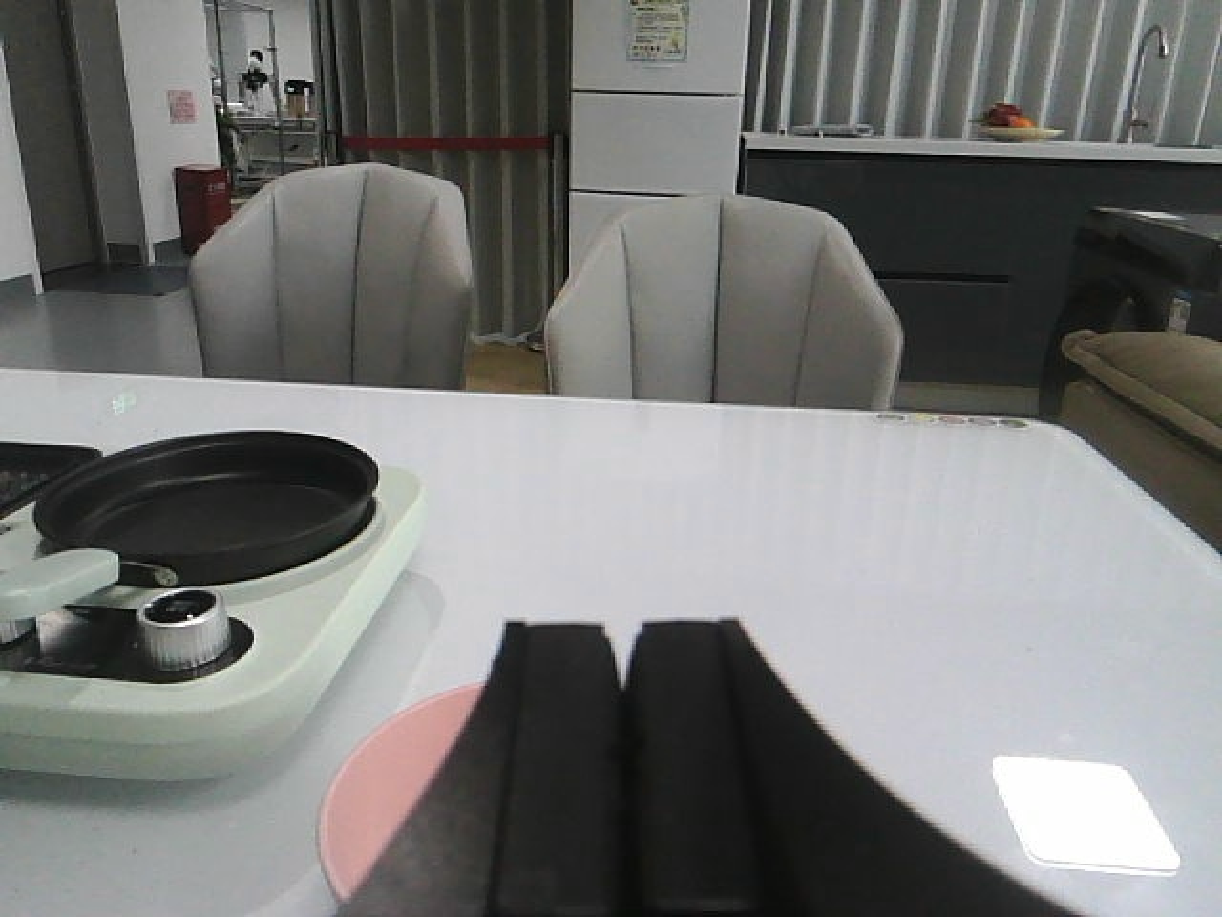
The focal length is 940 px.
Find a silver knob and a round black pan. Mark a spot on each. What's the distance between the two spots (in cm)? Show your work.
Silver knob: pixel (188, 623), depth ~ 36.9 cm
Round black pan: pixel (207, 503), depth ~ 53.3 cm
Gap across the image ~ 7.1 cm
Depth gap = 53.3 - 36.9 = 16.4 cm
Distance = sqrt(gap across the image**2 + depth gap**2) = sqrt(7.1**2 + 16.4**2) = 17.9 cm
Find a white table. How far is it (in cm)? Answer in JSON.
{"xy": [800, 554], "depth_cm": 61.5}
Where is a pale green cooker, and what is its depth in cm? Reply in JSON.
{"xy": [249, 667], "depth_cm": 37.5}
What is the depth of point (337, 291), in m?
1.669
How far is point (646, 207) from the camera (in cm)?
135.0
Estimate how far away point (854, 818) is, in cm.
7.5
